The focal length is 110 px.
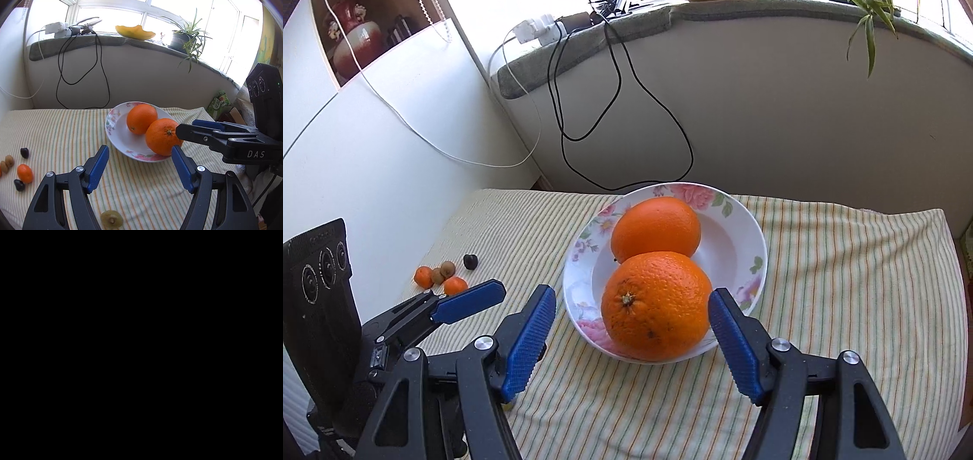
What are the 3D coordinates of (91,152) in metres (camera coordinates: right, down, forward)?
(-0.099, 0.076, 0.197)

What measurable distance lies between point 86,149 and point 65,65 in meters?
0.346

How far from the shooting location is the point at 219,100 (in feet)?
2.264

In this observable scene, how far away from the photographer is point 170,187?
176 millimetres

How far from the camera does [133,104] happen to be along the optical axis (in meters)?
0.301

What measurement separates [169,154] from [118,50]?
39.4cm

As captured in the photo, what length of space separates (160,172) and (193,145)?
0.134m

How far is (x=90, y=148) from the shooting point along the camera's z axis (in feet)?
0.665

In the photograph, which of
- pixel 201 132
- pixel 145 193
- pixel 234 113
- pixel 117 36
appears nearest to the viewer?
pixel 201 132

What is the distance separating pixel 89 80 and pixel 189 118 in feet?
1.367

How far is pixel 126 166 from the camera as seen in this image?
0.643ft

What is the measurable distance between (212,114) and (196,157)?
2.189 ft

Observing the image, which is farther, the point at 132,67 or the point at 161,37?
the point at 161,37

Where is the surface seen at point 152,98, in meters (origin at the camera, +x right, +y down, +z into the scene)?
(0.058, -0.087, 0.582)

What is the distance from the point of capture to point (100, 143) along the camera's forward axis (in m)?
0.220

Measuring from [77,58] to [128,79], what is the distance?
0.779 ft

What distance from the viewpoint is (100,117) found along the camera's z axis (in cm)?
27.5

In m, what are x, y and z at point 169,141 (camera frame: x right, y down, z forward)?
(0.047, 0.044, 0.179)

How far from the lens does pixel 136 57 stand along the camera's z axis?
1.345ft

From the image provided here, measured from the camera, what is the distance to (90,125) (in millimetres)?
249

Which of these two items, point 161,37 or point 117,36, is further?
point 161,37

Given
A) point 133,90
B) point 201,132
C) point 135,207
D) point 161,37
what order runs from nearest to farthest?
point 201,132 → point 135,207 → point 133,90 → point 161,37

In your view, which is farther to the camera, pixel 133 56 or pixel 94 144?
pixel 133 56
